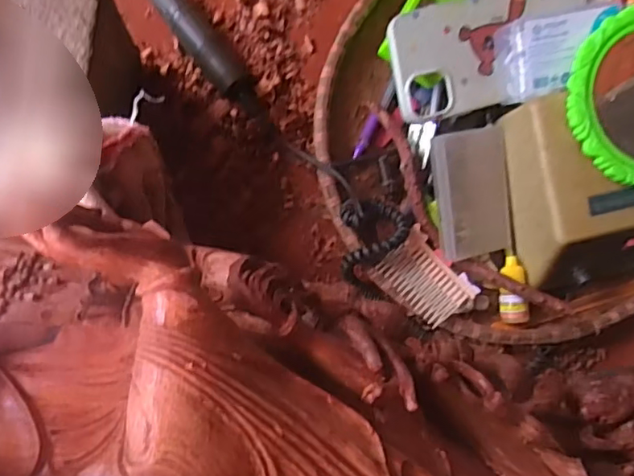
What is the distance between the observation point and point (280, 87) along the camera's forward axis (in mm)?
478

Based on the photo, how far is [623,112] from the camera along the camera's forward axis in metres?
1.304

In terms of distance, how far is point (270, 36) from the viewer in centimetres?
48.2

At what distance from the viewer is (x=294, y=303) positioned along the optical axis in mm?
217

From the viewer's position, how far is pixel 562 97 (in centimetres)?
43.1

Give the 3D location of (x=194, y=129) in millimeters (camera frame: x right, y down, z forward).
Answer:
(-103, -89, 465)

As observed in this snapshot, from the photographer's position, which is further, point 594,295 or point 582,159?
point 594,295

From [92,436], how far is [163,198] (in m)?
0.218

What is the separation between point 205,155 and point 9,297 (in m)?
0.281

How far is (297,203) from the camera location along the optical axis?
47.9 cm

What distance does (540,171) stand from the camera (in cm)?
43.5

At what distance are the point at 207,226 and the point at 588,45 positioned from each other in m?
0.304

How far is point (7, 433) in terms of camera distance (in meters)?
0.174

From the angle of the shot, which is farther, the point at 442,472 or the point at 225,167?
the point at 225,167

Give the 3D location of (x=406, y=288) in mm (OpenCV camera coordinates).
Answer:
(71, 42, 458)

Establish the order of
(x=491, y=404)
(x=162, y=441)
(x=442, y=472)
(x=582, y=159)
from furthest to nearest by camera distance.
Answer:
(x=582, y=159)
(x=491, y=404)
(x=442, y=472)
(x=162, y=441)

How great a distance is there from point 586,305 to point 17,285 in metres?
0.446

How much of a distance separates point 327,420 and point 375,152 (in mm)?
309

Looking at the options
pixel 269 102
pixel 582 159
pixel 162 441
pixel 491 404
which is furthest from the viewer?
pixel 269 102

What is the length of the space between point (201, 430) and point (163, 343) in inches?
1.24

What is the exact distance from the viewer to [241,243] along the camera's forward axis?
471 mm

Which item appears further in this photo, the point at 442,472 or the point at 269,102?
the point at 269,102

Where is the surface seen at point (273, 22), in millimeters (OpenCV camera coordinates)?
(-38, -175, 483)
